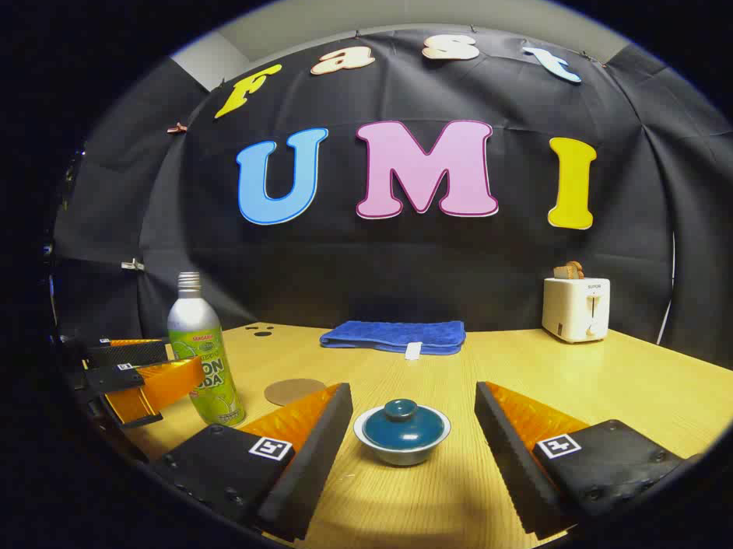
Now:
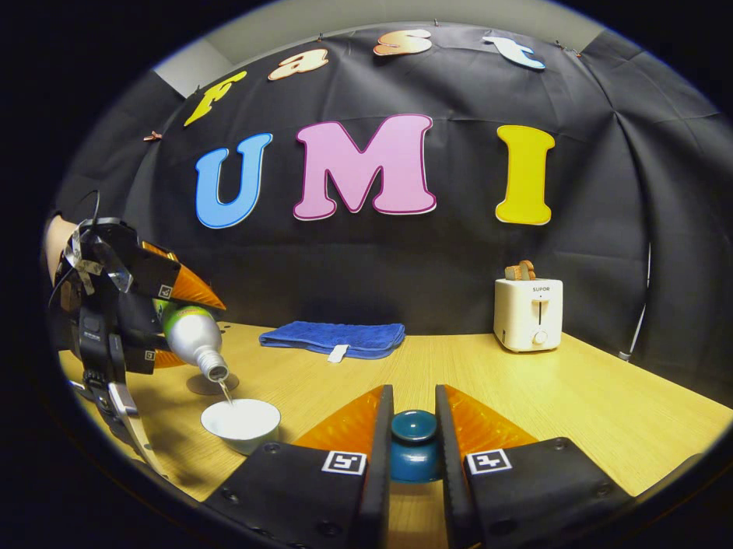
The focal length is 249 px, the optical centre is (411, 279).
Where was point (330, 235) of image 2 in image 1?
[392, 234]
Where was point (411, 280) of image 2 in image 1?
[471, 279]
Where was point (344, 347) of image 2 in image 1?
[417, 345]
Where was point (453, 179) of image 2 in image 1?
[509, 184]
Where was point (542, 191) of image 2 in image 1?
[586, 199]
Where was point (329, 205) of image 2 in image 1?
[395, 205]
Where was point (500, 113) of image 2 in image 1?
[550, 124]
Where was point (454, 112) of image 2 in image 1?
[509, 121]
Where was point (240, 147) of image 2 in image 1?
[290, 141]
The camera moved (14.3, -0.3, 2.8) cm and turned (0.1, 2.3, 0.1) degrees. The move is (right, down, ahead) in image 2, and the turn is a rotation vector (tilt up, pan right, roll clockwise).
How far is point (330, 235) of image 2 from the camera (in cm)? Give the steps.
In image 1: (392, 234)
Lens distortion: too large to triangulate
Estimated depth ≈ 63.4 cm
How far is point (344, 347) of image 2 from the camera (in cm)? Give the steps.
In image 1: (417, 345)
Lens distortion: too large to triangulate
Estimated depth ≈ 53.8 cm
